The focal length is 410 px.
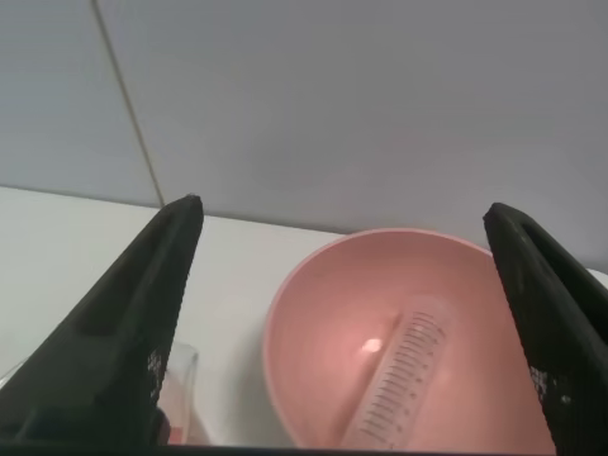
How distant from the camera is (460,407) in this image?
0.759 feet

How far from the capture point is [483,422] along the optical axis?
0.729 feet

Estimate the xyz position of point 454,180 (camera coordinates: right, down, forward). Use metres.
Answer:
(0.106, -0.033, 0.289)

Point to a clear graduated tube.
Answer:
(405,373)

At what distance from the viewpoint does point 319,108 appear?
10.66 inches

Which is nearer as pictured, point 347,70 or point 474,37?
point 474,37

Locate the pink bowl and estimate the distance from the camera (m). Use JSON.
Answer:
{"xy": [312, 316], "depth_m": 0.235}

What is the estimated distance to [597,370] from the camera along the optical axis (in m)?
0.072

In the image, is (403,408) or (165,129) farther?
(165,129)

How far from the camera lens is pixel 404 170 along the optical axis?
0.291 metres

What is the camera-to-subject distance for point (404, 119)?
264 mm

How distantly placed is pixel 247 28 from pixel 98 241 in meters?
0.213

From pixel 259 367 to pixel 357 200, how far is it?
143 millimetres

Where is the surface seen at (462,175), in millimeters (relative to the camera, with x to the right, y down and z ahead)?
(111, -37, 285)

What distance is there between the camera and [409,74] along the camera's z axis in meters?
0.243

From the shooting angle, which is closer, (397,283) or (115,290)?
(115,290)

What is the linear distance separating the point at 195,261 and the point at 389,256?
0.156 m

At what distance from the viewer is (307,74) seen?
0.256 meters

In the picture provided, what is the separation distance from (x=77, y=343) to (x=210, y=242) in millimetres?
270
